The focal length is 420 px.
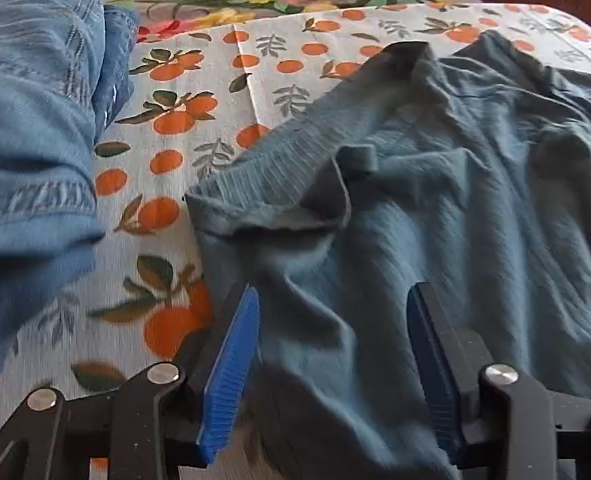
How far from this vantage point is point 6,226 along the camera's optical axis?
4.09 inches

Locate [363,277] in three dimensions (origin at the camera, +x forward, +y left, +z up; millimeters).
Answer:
(165, -27, -15)

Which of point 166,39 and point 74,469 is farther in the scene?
point 166,39

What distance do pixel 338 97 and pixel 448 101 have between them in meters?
0.07

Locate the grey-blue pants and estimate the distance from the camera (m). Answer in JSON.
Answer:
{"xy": [514, 212], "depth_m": 0.181}

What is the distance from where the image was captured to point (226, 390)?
81 mm

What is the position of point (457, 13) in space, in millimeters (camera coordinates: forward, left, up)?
(344, -155, 218)

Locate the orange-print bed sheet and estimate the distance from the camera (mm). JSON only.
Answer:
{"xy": [179, 116], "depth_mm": 250}

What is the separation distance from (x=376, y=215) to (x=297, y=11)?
931 millimetres

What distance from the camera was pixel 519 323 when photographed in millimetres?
148

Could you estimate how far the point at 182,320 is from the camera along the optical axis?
168 millimetres

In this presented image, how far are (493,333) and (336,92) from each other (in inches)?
6.83

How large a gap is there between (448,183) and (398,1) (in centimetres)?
104.3

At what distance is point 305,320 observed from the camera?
0.504 ft

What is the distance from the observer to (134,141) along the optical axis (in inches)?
9.35

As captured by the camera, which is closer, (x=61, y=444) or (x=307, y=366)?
(x=61, y=444)

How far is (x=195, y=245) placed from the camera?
19.0 cm

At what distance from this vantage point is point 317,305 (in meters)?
0.15

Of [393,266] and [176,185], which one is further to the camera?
[176,185]
